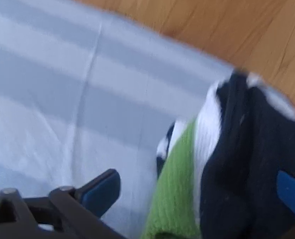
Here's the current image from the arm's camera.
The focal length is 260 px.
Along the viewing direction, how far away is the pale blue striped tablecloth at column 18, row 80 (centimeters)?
~21.3 centimeters
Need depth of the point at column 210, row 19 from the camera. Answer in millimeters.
~424 millimeters
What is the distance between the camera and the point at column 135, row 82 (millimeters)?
~288 millimeters
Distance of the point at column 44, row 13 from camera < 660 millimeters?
Yes
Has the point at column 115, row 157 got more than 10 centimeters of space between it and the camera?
Yes
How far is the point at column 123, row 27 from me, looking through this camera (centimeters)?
~38.8 centimeters
